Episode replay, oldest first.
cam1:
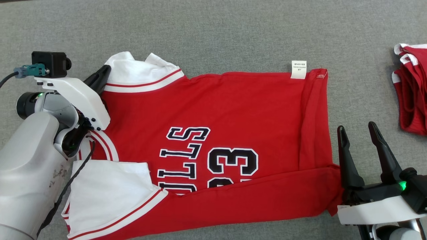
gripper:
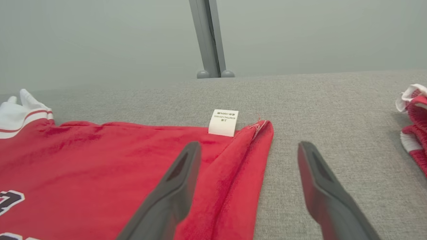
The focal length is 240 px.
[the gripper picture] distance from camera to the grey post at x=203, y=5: 63 cm
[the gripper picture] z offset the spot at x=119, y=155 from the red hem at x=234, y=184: 5 cm
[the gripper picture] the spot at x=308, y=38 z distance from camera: 60 cm
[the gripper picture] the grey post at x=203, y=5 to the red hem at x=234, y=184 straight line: 57 cm
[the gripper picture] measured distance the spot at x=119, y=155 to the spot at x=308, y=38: 55 cm
